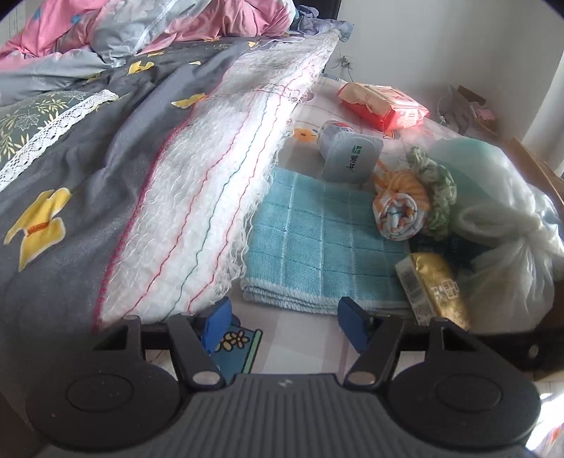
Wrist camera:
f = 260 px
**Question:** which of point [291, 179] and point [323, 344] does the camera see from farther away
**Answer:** point [291, 179]

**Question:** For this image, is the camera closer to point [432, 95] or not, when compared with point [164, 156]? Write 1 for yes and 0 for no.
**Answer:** 0

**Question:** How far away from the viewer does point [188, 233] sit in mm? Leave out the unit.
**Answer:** 140

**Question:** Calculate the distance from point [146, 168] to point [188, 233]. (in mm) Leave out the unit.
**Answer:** 65

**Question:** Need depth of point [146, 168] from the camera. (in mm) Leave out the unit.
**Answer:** 159

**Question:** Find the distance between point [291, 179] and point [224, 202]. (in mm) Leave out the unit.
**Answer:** 111

